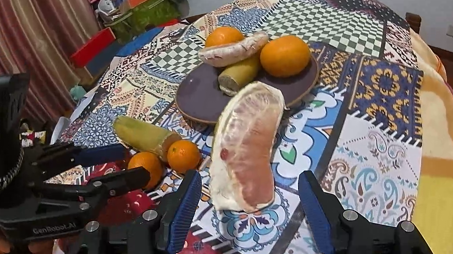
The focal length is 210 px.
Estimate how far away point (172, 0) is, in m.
1.429
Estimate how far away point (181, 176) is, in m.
0.194
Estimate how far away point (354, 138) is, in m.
0.176
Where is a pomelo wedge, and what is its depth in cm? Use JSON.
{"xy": [248, 147], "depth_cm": 16.8}
